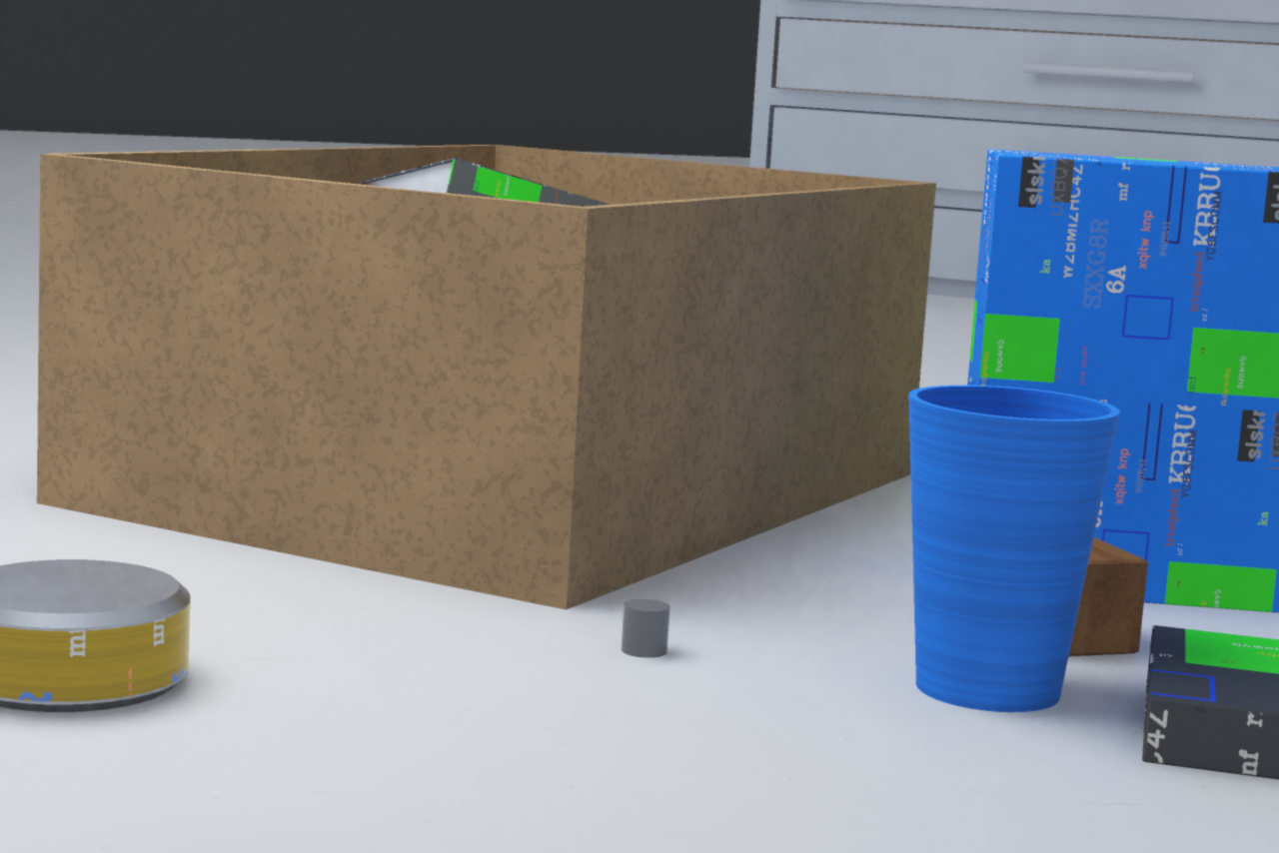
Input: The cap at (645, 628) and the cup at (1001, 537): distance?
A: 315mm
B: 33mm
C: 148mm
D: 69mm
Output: C
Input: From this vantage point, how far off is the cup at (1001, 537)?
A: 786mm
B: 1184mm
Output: A
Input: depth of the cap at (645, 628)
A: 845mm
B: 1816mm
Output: A
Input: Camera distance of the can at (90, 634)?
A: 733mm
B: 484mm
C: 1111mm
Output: A
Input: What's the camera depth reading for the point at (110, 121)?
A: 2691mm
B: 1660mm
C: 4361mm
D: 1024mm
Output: C
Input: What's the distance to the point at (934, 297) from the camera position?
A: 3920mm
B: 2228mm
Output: B
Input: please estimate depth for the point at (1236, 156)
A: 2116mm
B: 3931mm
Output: A
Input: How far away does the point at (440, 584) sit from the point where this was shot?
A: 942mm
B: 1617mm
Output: A
